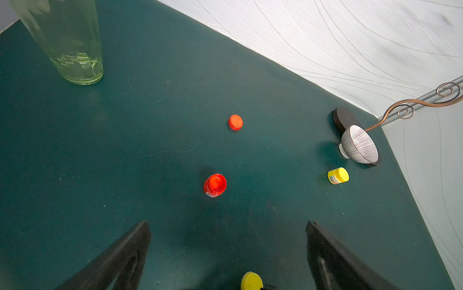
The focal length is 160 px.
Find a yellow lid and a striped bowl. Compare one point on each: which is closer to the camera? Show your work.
Yellow lid: at (249, 279), depth: about 23.9 cm
Striped bowl: at (359, 138), depth: about 50.4 cm
Depths: 23.9 < 50.4
Closer: yellow lid
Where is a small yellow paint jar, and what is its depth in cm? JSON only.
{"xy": [338, 175], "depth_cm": 40.2}
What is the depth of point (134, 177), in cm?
24.8
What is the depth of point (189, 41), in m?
0.43
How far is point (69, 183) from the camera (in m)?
0.21
